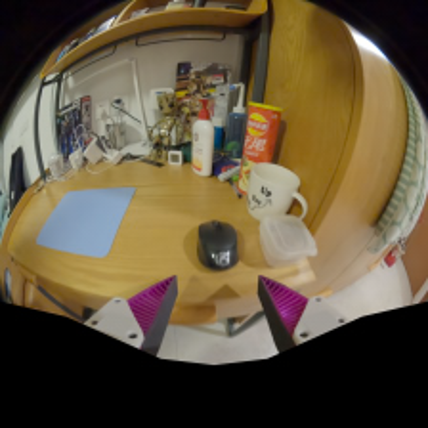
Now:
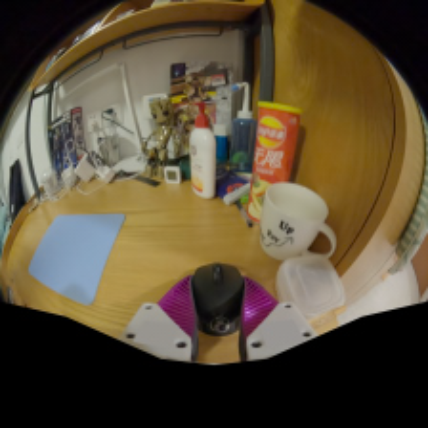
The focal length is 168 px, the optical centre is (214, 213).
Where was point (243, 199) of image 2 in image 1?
[235, 177]
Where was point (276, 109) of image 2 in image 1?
[262, 108]
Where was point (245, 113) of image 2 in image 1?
[239, 109]
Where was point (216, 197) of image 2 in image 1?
[212, 176]
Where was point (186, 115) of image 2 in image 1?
[188, 108]
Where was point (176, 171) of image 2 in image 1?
[179, 154]
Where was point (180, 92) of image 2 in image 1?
[184, 88]
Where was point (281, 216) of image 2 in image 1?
[262, 183]
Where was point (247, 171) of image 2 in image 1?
[238, 157]
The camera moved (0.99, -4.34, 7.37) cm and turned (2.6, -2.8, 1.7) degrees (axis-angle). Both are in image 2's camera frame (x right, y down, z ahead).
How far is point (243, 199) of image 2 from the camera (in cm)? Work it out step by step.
In image 1: (235, 177)
Lens distortion: small
Corrected for the turn = (235, 177) rotated by (-2.6, 2.8, -1.7) degrees = (242, 184)
Shift in y = 184 - 199 = -15 px
Pixels from centre = 184 - 213 = -29 px
Depth = (focal length * move down - pixels from centre * move ahead) / shift = (168 * (-4.34) - (-29) * 7.37) / (-15) = (-729.12 - (-213.73)) / (-15) = -515.39 / (-15) = 34.4 cm
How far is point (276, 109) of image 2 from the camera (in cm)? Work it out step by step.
In image 1: (262, 108)
Lens distortion: too large to triangulate
Depth: about 18.3 cm
